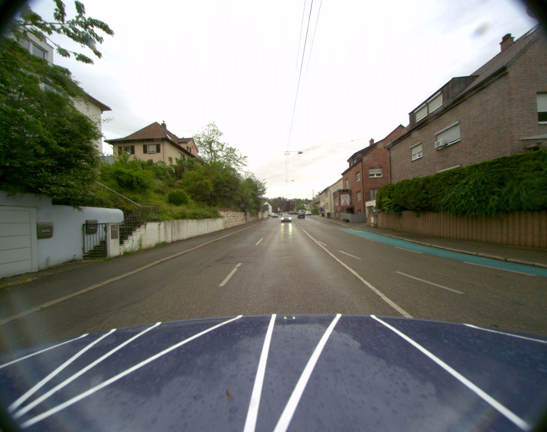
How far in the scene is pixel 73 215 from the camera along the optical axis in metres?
7.64

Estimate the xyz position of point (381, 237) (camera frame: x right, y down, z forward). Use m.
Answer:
(7.66, 1.38, 13.70)

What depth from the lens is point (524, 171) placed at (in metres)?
7.83

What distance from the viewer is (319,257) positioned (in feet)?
25.1

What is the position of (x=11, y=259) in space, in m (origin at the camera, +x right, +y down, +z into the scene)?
(-7.94, 1.24, 5.79)

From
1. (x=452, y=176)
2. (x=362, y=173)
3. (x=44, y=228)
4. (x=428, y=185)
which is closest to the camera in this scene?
(x=44, y=228)

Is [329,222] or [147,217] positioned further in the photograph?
[329,222]

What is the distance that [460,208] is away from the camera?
9793 millimetres

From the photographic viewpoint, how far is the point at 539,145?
29.9 feet

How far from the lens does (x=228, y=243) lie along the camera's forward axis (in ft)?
41.2

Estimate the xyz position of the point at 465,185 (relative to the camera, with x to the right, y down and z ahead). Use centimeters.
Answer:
(942, -161, 950)

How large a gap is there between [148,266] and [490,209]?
48.4ft

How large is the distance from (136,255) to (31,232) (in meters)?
3.31

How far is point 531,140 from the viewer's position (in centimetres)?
937

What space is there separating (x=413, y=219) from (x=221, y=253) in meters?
13.2

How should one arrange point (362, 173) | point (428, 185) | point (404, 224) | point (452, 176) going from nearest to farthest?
point (452, 176) < point (428, 185) < point (404, 224) < point (362, 173)

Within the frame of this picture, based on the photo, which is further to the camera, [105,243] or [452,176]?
[452,176]

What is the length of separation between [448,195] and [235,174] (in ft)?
74.9

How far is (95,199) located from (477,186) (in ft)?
58.6

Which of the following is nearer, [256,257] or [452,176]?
[256,257]

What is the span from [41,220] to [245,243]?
8375 mm

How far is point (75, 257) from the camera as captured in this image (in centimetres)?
765

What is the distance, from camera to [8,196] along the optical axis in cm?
582
